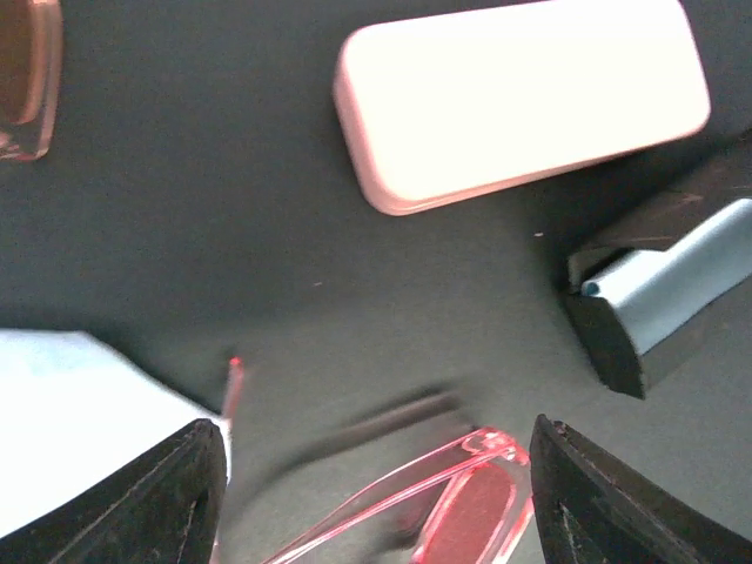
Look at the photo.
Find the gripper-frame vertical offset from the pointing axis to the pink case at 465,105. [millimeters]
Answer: up by 58
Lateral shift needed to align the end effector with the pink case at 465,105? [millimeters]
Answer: right by 31
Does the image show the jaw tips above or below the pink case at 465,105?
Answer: below
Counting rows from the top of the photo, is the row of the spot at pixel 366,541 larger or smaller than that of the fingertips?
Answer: larger
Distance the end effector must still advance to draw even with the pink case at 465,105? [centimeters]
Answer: 11.6
